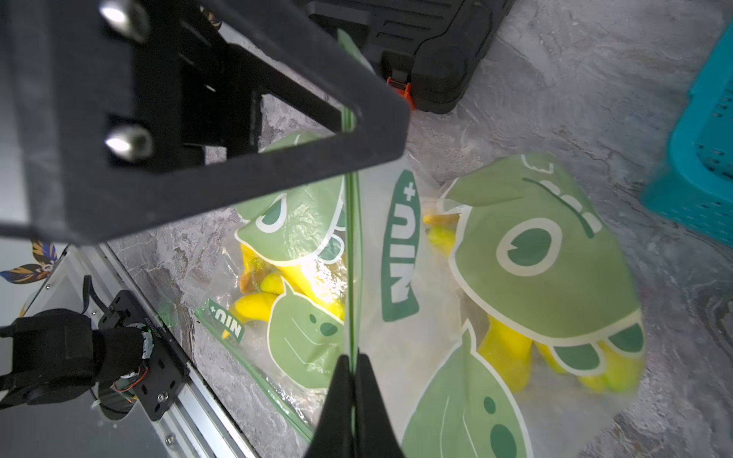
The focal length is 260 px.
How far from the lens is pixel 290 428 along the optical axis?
304mm

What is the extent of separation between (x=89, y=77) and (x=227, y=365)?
38.5 centimetres

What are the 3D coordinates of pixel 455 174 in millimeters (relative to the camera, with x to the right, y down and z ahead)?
(125, -58, 322)

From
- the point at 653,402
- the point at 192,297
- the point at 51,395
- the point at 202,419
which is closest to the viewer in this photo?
the point at 653,402

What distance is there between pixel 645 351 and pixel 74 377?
0.566 m

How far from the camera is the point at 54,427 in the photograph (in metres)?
0.405

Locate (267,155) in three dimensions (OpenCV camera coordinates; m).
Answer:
(-0.022, -0.016, 0.063)

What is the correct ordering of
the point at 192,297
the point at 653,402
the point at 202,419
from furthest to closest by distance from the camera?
the point at 192,297
the point at 202,419
the point at 653,402

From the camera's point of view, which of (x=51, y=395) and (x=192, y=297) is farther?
(x=192, y=297)

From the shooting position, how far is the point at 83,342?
0.984 feet

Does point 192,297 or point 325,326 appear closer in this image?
point 325,326

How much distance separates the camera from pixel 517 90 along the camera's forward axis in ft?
1.075

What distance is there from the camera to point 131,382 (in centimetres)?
36.4

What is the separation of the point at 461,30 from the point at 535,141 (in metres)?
0.148

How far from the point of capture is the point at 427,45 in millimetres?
292

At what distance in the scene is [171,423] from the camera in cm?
34.7

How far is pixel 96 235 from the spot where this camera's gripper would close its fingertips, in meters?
0.084

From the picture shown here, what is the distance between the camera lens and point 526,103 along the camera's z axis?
12.61 inches

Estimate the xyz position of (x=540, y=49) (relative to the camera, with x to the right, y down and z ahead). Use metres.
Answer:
(0.241, -0.212, 0.333)

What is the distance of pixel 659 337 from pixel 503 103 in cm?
27.2

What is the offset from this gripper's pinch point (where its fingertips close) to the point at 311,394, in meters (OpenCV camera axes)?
(-0.053, 0.136, 0.207)

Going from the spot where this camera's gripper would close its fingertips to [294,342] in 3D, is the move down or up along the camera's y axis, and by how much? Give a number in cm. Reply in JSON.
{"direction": "down", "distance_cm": 6.5}

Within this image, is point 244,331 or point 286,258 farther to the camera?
point 244,331

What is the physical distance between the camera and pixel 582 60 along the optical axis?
315 millimetres

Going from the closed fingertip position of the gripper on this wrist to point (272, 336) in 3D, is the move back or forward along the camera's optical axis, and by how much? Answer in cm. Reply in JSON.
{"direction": "forward", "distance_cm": 18.9}

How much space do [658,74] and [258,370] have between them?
571mm

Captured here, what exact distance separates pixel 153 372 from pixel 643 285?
594 millimetres
